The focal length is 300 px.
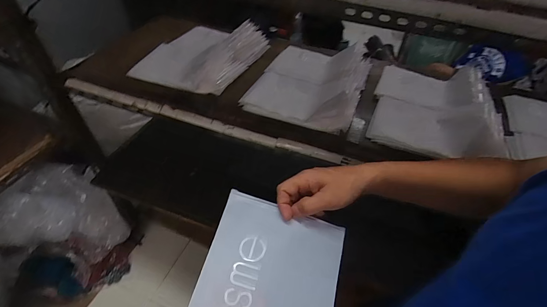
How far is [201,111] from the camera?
2.542 ft

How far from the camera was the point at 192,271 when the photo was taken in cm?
138.6

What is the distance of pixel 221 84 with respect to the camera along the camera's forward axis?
822 mm

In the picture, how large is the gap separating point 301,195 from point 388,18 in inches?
11.14

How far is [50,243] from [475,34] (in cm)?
149.7

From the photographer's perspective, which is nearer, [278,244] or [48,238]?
[278,244]

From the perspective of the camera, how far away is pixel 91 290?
4.133ft

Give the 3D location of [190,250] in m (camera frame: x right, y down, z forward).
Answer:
(-0.401, 0.466, 1.446)

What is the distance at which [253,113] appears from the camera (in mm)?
760

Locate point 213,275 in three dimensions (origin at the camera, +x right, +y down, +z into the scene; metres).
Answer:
(-0.070, 0.143, 0.350)

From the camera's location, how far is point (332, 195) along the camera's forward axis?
1.278ft

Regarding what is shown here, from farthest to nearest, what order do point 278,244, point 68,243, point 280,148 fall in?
point 68,243 → point 280,148 → point 278,244

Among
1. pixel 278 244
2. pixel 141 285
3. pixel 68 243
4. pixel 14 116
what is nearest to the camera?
pixel 278 244

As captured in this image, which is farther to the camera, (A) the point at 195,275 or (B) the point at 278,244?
(A) the point at 195,275

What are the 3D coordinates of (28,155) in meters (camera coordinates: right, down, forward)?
(-0.707, 0.004, 0.864)

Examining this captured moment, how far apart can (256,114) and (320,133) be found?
6.69 inches

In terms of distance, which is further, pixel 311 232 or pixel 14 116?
pixel 14 116

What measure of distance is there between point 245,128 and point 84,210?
2.998 ft

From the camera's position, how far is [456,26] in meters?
0.411

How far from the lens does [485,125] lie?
71.6cm

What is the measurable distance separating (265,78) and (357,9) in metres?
0.445

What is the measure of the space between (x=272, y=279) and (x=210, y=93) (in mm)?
561

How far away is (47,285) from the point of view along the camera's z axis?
118.3cm
